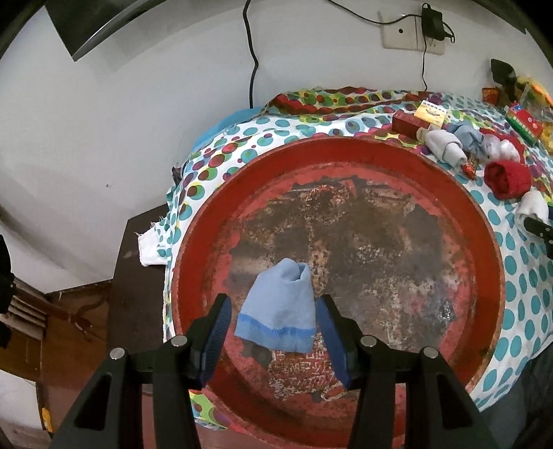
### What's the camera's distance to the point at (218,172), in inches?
12

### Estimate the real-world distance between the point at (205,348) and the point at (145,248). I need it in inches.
20

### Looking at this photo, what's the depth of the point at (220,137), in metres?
0.35

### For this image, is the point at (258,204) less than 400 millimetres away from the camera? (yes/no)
Yes

